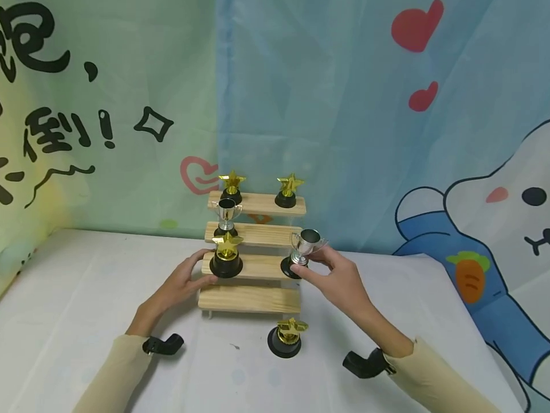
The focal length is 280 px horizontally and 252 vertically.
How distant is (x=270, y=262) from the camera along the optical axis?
57.8 centimetres

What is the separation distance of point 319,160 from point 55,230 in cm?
66.3

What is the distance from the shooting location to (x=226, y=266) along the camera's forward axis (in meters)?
0.551

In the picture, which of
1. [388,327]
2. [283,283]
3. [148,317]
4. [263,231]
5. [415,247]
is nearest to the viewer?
[388,327]

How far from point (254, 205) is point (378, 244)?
1.258 ft

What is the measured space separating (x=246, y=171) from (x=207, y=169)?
82 mm

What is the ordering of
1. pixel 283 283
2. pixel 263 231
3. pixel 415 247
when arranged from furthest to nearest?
pixel 415 247, pixel 283 283, pixel 263 231

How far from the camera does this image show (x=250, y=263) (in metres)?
0.570

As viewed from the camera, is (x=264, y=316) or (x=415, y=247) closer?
(x=264, y=316)

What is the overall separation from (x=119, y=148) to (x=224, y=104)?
243 mm

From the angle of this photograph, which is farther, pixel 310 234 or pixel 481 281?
pixel 481 281

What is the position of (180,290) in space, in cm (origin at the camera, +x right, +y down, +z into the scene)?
(-18.0, 17.6, 52.6)

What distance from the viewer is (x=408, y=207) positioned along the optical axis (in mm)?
847

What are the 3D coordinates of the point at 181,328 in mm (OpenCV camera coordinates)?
(-186, 268, 550)

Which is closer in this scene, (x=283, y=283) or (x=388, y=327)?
(x=388, y=327)

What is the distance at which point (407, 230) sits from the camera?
2.470 ft

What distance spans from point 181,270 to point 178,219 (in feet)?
0.614

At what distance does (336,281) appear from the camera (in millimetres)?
417

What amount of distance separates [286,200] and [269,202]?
0.035 metres

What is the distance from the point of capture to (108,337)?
529 mm

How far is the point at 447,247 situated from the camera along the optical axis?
756mm

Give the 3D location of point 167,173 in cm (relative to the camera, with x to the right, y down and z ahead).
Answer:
(-23.1, -7.8, 59.6)

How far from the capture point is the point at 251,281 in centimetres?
59.8
